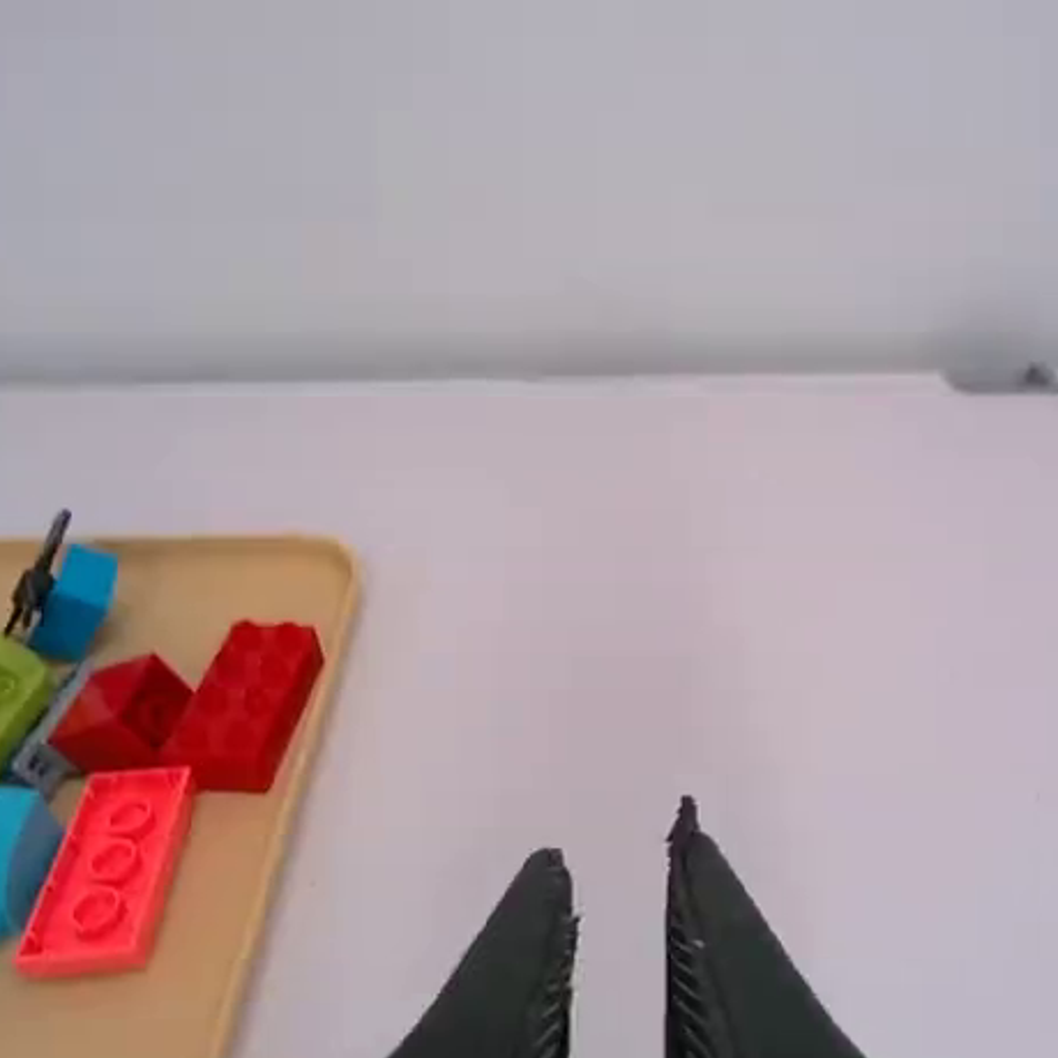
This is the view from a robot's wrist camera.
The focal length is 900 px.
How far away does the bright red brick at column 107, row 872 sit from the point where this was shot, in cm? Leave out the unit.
26.0

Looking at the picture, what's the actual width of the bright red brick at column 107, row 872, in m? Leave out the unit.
0.036

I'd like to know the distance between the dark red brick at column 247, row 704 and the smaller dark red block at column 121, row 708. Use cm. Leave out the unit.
3.8

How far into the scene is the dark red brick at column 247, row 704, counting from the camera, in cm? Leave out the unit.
30.3

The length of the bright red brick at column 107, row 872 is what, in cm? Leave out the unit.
6.3

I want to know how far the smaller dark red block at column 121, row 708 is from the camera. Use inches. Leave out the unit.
11.4

